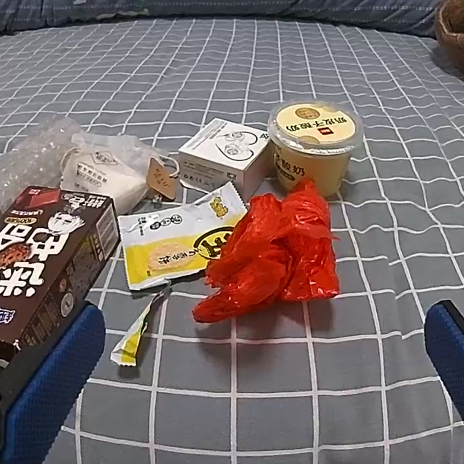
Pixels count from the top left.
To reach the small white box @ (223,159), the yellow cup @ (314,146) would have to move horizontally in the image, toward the left.
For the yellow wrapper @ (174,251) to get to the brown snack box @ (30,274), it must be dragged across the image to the left.
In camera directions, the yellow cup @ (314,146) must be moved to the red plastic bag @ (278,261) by 1.3 inches left, 3.1 inches down and 3.8 inches back.
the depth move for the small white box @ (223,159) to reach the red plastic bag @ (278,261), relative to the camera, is closer
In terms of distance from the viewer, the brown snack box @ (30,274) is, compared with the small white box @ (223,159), closer.
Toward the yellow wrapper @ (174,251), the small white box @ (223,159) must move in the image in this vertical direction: down.
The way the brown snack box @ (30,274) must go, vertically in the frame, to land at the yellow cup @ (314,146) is up.
